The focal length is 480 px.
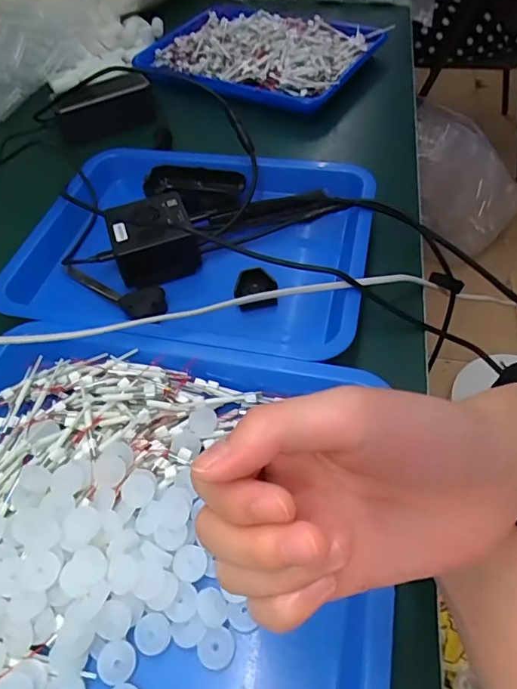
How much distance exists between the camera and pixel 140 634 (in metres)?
0.283

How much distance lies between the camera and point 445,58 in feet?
5.000

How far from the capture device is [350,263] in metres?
0.512

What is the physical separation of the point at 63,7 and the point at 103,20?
79 millimetres

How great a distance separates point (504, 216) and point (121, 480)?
5.114 ft

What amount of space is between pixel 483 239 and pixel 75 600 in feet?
4.913

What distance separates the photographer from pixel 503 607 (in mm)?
205

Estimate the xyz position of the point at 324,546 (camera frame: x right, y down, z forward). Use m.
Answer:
(0.020, 0.060, 0.145)

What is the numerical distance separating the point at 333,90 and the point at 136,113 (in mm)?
264

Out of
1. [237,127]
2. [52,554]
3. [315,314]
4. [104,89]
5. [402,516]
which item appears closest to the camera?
[402,516]

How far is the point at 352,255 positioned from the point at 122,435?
302 mm

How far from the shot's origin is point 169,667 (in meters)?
0.279

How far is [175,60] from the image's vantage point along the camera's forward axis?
0.708 m

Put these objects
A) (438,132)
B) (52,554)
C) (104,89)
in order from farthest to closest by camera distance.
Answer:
(438,132), (104,89), (52,554)

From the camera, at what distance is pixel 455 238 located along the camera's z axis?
57.39 inches

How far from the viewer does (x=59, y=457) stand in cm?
33.2

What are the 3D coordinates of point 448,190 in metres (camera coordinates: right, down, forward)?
(0.545, -0.441, 1.379)

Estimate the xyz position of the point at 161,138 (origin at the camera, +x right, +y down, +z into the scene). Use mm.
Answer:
(-122, -259, 595)

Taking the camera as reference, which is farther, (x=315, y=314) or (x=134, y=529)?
(x=315, y=314)

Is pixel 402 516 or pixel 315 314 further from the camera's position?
pixel 315 314

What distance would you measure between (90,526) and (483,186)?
1.484m

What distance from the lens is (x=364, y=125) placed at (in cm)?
63.4
